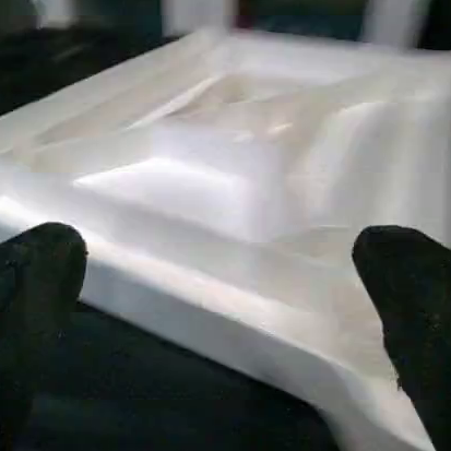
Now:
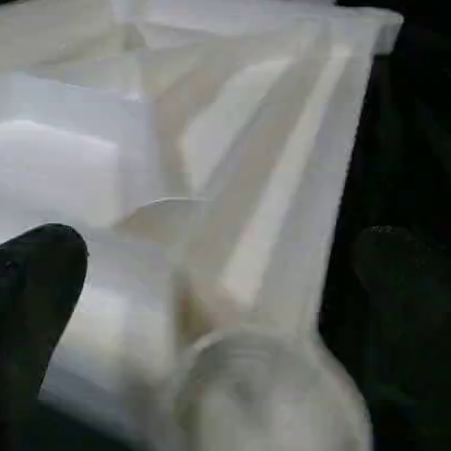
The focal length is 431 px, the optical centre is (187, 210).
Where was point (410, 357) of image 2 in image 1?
on the gripper
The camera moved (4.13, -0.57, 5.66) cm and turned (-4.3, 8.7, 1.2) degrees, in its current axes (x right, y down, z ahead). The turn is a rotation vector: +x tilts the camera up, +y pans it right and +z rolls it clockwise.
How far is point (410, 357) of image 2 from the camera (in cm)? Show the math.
In image 1: it moves with the camera, so can't triangulate
Estimated depth: about 8.0 cm
